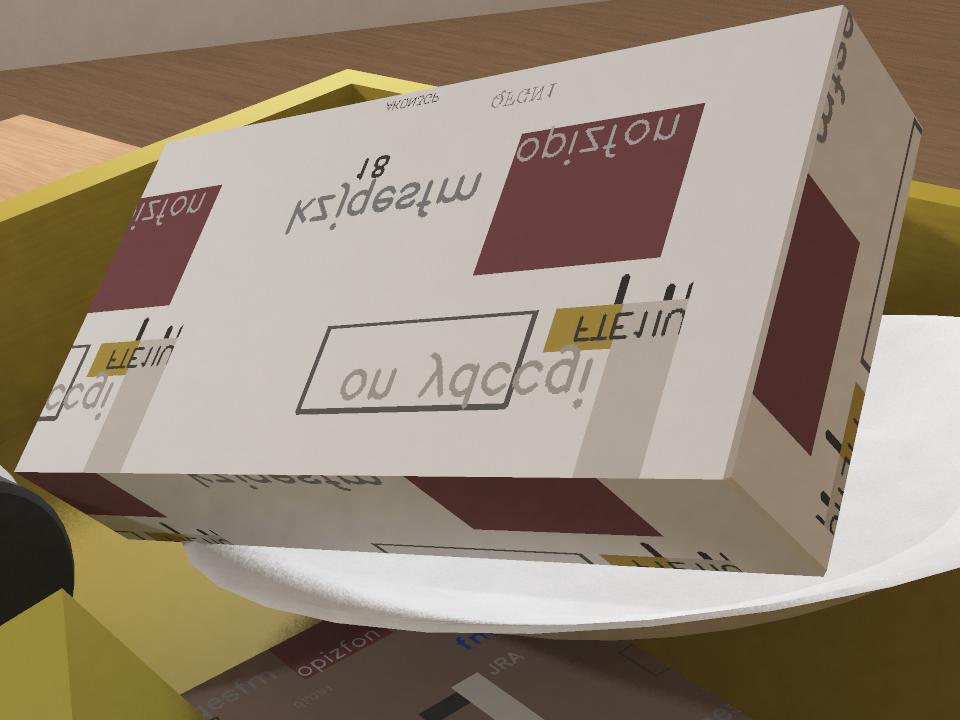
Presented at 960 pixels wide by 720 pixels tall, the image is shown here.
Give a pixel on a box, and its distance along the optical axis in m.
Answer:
[508, 315], 0.272 m

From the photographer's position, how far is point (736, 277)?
0.245 metres

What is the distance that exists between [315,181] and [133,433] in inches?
2.58

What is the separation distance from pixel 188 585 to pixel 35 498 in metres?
0.083

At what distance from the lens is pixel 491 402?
10.36 inches

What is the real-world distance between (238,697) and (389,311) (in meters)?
0.099

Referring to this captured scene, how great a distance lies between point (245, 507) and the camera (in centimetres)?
31.2

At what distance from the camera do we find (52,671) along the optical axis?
0.774 ft

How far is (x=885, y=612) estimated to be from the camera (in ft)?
1.330

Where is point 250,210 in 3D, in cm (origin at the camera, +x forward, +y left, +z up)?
(33.9, 5.0, 3.3)

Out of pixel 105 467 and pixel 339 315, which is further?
pixel 105 467

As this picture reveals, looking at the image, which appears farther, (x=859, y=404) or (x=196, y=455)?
(x=196, y=455)

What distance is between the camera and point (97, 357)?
0.345 m

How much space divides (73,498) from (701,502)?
16.6 centimetres

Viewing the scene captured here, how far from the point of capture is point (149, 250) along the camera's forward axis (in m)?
0.356

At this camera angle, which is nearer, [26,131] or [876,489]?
[876,489]

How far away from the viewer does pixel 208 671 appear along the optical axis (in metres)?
0.392

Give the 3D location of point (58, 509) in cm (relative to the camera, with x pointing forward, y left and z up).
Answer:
(46.2, 12.6, -4.5)
